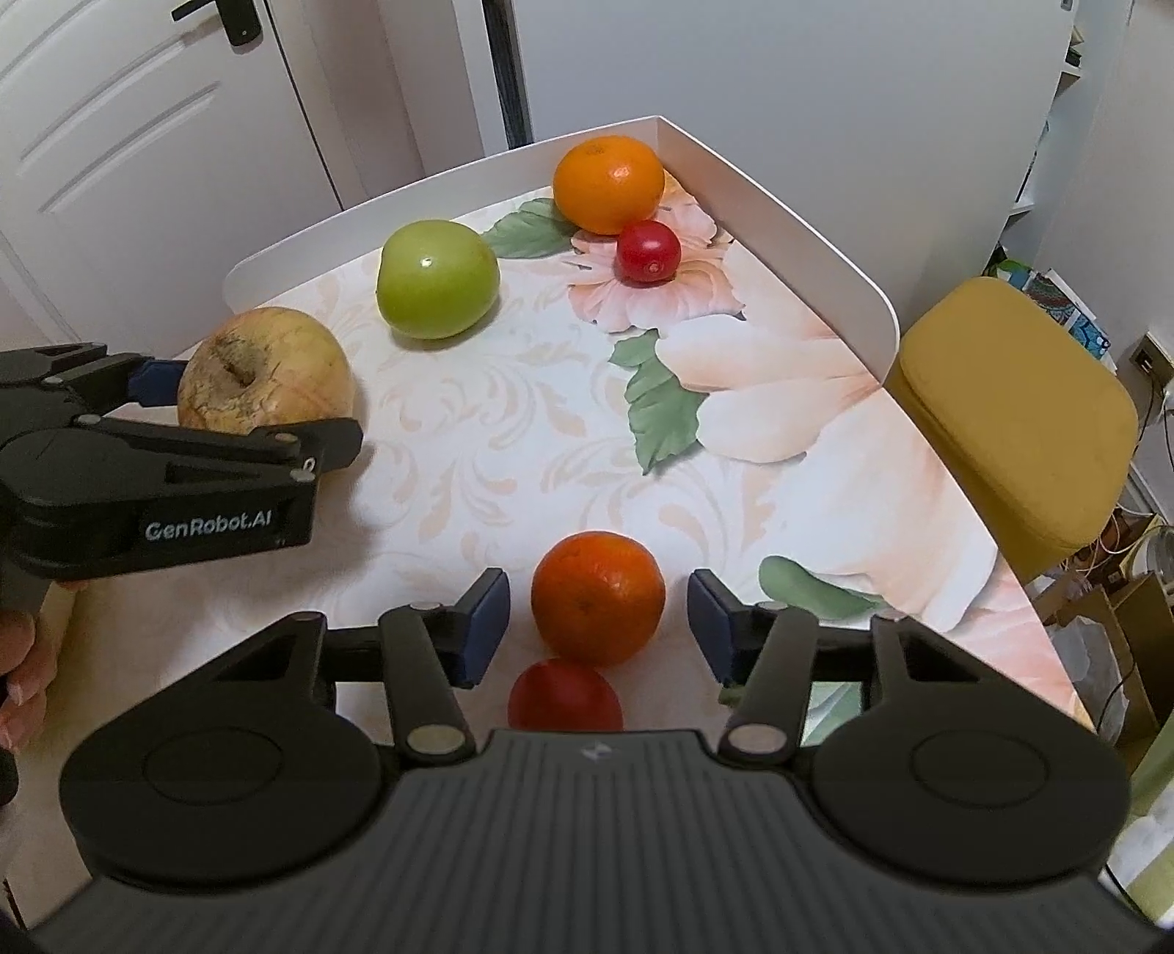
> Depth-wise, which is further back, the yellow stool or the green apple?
The yellow stool
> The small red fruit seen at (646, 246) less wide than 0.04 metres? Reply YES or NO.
YES
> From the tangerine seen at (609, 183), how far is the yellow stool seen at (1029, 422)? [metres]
About 0.655 metres
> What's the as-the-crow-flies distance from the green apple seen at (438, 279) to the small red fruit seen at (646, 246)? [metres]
About 0.093 metres
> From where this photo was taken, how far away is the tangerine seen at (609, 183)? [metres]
About 0.244 metres
